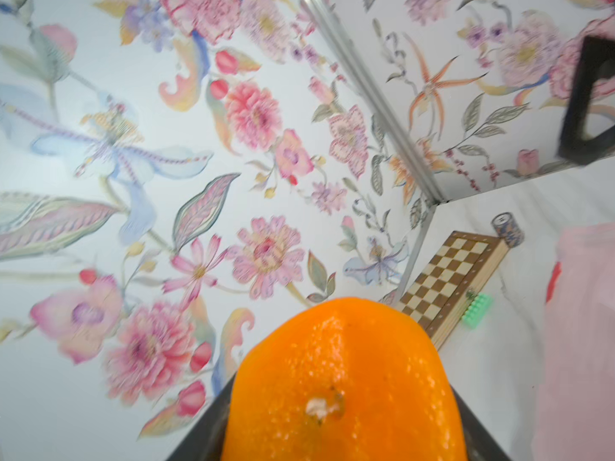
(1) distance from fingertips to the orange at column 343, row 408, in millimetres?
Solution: ~35 mm
